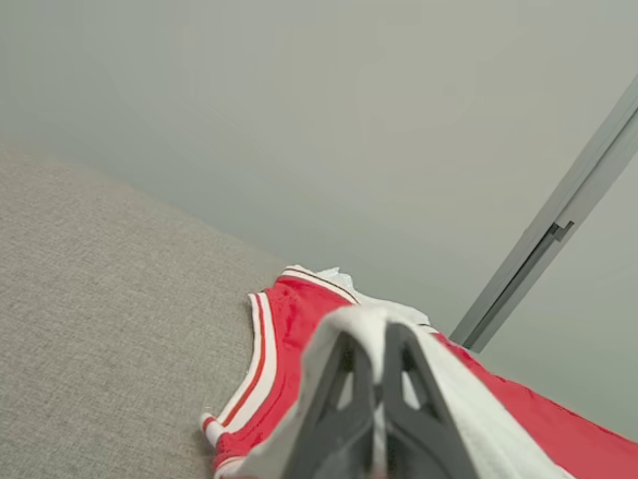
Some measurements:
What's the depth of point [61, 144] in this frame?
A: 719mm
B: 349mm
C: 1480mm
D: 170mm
A
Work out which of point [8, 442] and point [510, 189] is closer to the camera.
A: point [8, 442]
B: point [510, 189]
A
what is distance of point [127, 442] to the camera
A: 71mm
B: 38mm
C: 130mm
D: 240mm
D
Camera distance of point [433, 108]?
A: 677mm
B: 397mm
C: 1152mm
A
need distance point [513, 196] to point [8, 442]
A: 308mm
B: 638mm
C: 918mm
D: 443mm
B
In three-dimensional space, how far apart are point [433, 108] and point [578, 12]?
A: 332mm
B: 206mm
B
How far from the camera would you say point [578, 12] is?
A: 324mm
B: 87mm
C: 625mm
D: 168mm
C
